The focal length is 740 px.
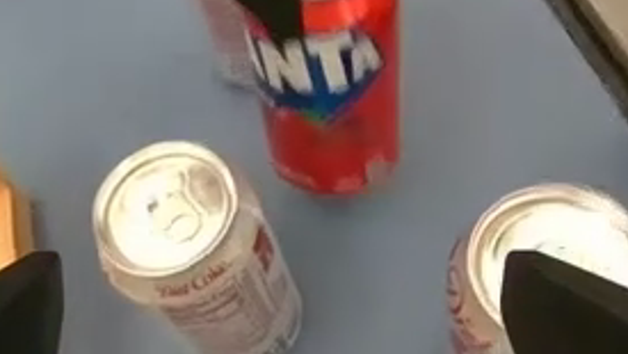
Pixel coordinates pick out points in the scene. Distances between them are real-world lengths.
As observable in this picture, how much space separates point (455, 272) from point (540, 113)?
20.6 cm

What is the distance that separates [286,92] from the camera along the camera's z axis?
1.012 ft

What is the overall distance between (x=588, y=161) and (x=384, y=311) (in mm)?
140

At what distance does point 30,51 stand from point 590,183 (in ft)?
1.238

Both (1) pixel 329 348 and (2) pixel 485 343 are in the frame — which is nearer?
(2) pixel 485 343

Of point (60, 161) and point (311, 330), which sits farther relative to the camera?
point (60, 161)

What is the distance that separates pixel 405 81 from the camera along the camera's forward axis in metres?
0.461

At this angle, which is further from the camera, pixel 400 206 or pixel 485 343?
pixel 400 206

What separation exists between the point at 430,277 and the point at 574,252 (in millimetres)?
138

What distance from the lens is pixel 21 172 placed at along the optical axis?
458 mm

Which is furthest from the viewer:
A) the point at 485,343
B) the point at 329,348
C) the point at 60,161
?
the point at 60,161

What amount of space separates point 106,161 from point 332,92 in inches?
8.05

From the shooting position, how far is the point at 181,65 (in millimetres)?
493

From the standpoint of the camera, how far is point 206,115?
0.466m

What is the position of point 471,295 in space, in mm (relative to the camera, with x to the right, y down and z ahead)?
(49, 38, 247)

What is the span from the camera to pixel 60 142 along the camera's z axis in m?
0.468

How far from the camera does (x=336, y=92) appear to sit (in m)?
0.308

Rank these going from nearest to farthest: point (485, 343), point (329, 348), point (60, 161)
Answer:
point (485, 343)
point (329, 348)
point (60, 161)

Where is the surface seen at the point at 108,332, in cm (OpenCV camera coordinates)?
(-11.1, 8.3, 38.8)

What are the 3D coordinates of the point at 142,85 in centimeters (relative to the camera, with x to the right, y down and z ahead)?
(-11.6, -6.2, 48.7)

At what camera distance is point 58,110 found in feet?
1.586

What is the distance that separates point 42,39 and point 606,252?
0.414 metres

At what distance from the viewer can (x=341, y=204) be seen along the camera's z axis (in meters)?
0.419
